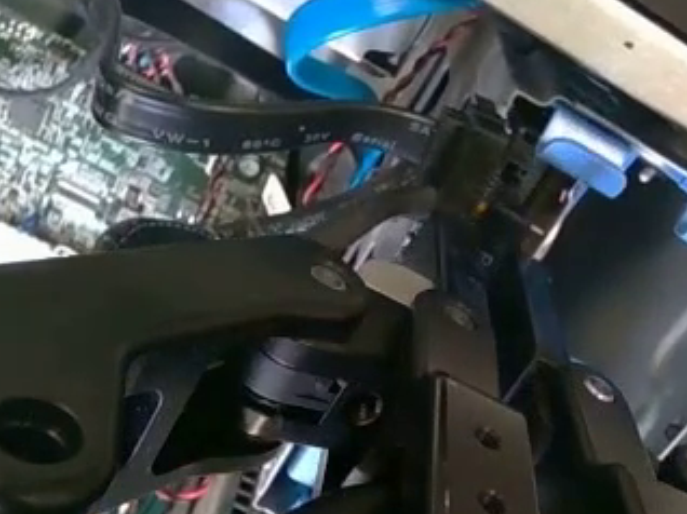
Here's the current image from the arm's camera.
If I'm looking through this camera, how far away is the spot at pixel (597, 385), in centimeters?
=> 12.3 cm.
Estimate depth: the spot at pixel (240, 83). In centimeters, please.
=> 29.4 cm.
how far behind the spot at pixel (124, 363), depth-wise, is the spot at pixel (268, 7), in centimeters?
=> 11.6 cm.
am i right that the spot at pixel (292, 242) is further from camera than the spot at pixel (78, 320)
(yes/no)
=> Yes.
